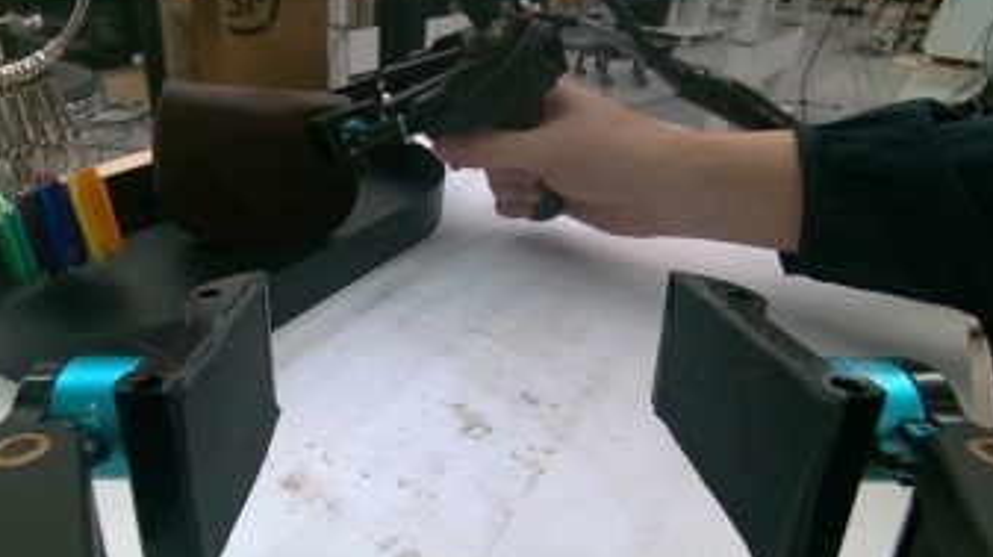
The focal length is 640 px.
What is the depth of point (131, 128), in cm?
232.1
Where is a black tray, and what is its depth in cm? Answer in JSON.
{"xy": [98, 313], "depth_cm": 31.0}
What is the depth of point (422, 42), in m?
1.431
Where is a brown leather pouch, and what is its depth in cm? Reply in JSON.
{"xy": [251, 190], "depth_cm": 34.3}
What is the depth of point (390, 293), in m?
0.343
